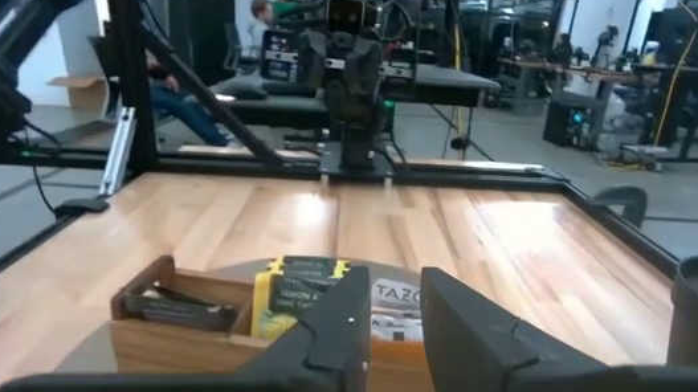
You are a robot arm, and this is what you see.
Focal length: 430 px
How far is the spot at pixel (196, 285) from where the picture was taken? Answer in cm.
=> Depth: 34.9cm.
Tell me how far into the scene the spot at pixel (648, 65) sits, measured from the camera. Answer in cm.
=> Roughly 410.1cm from the viewpoint.
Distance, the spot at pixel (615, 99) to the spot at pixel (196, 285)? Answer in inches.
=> I'd say 205.5in.
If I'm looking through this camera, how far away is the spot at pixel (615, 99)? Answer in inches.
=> 177.6in, roughly.
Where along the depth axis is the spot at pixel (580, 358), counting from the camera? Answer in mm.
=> It's 62mm away.
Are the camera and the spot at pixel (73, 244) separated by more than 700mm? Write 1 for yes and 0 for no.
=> 0
